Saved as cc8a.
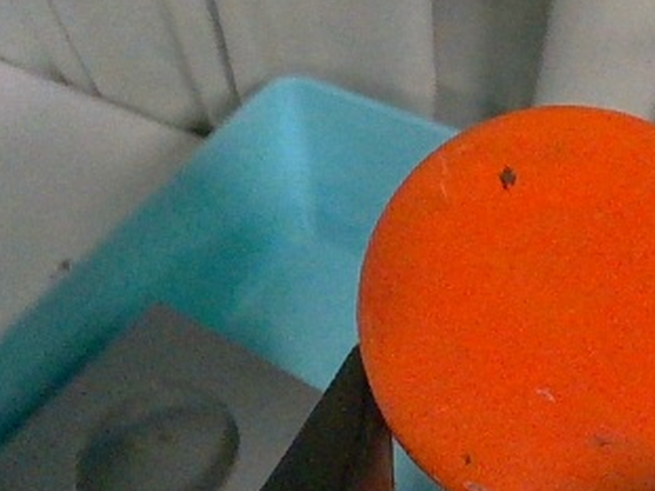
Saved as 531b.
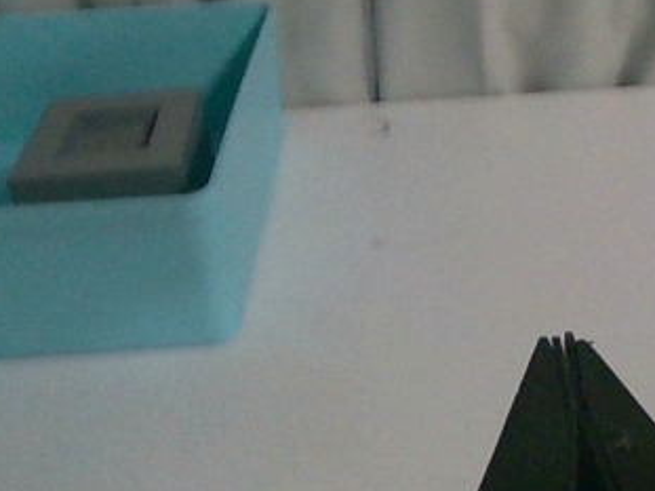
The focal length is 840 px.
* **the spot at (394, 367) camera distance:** 0.44 m
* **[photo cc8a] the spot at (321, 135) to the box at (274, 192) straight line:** 0.04 m
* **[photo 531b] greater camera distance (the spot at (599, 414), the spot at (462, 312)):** the spot at (462, 312)
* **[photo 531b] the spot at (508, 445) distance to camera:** 0.08 m
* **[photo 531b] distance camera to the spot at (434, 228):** 0.53 m
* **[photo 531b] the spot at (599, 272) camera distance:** 0.48 m
